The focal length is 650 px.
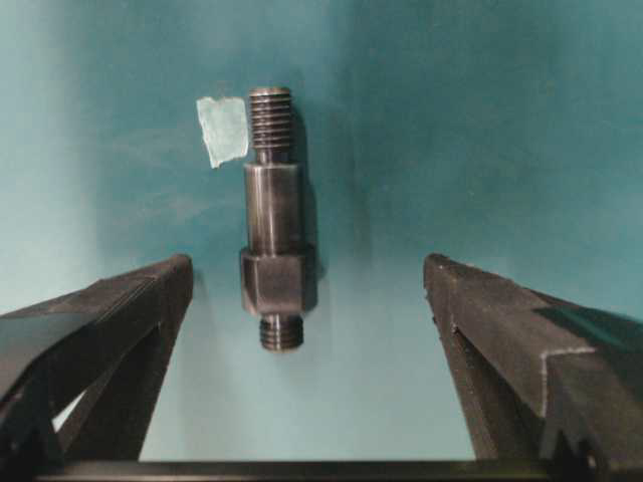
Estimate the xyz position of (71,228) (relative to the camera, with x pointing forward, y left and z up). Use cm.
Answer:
(15.5, 5.8, 0.5)

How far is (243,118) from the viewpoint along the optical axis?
15.3 cm

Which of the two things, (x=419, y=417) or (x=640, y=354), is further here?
(x=419, y=417)

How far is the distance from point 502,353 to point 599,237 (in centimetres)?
8.5

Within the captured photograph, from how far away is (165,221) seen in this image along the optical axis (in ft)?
0.516

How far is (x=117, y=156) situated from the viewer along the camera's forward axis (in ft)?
0.497

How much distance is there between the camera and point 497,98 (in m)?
0.158

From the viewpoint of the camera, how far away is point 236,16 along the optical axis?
5.75 inches

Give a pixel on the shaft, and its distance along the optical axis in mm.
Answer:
(273, 215), 149 mm

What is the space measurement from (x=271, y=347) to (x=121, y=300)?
0.054m

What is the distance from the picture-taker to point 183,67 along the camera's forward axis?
148 millimetres

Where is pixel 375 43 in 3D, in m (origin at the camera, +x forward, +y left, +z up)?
(0.151, -0.013, 0.048)

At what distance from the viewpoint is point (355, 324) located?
0.171 m

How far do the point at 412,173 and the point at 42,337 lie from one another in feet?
0.326

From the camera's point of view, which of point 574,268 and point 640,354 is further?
point 574,268

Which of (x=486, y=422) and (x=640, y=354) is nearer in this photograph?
(x=640, y=354)

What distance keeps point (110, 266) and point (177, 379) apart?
0.113ft

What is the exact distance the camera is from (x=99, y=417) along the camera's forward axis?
0.115 meters
